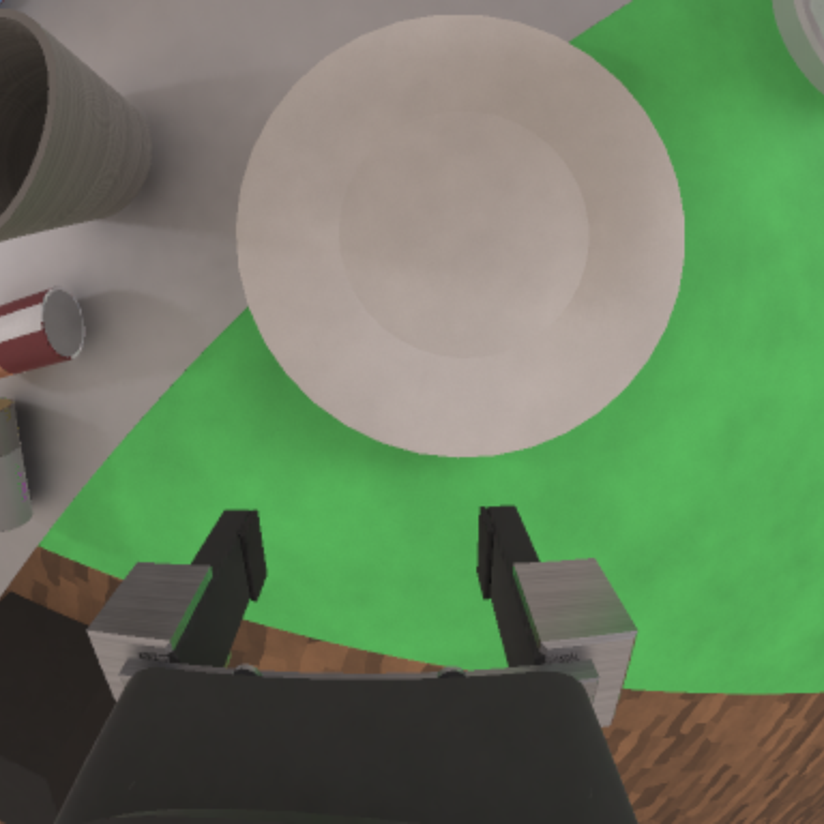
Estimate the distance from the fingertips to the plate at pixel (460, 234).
13 cm
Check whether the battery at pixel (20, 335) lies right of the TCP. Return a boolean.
false
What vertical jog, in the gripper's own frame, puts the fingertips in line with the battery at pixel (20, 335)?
6 cm up
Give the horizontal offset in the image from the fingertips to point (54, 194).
10 cm to the left
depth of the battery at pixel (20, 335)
18 cm
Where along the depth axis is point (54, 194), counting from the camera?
13 cm
